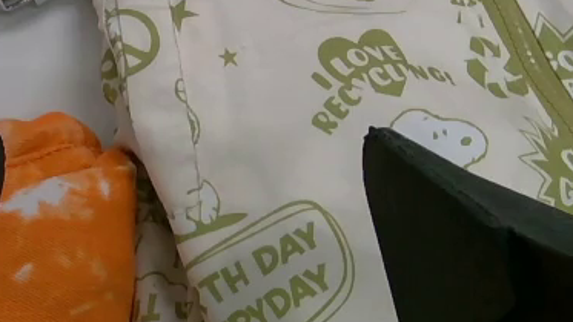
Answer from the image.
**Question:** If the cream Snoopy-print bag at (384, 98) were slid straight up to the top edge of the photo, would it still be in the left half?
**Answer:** no

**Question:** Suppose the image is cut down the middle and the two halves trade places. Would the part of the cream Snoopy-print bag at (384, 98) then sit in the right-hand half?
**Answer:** no

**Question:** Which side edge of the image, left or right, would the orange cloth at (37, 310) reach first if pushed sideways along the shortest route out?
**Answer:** left

